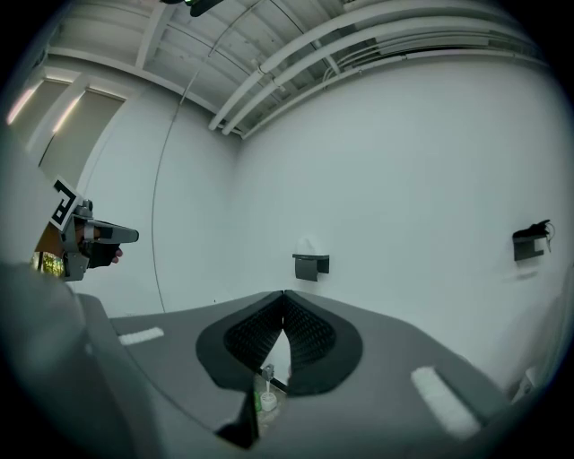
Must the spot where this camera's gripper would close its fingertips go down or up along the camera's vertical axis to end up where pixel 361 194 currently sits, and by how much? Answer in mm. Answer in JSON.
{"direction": "up", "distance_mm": 248}

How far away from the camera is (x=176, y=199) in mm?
1268

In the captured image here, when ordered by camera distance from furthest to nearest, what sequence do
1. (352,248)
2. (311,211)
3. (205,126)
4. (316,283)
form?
(205,126), (311,211), (316,283), (352,248)

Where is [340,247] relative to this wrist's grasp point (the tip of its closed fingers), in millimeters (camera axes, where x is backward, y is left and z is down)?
(-689, -342, 83)

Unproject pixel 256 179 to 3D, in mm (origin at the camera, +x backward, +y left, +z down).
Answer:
(-1467, 326, -521)

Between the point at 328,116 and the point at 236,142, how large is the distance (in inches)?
62.03

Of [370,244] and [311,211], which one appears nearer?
[370,244]

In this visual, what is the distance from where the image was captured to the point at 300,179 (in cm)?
107.6

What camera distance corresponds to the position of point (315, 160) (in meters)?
1.016

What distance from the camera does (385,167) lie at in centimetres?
67.7

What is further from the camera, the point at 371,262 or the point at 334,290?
the point at 334,290

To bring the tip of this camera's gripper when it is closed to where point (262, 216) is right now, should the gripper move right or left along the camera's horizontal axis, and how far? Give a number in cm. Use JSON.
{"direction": "left", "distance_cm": 22.1}

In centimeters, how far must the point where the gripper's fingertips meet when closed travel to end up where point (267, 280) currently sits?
111.0

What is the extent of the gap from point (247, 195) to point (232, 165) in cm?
75.9

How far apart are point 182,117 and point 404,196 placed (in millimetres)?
2556

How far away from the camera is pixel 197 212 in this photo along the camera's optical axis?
4.747 ft

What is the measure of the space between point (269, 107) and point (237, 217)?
1.754 metres

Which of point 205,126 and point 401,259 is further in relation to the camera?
point 205,126

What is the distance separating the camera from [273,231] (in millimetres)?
1165

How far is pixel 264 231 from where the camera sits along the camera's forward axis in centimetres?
124.7

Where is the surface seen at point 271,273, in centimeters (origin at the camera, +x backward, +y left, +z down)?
(-111.2, 12.4, 40.9)

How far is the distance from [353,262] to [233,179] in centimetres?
183.9

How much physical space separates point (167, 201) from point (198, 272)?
2.889ft

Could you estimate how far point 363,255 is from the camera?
0.704m

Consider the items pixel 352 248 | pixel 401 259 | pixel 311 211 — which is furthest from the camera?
pixel 311 211

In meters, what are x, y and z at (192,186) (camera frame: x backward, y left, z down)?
(-1.417, 1.129, -0.472)

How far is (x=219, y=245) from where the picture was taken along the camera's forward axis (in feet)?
5.256
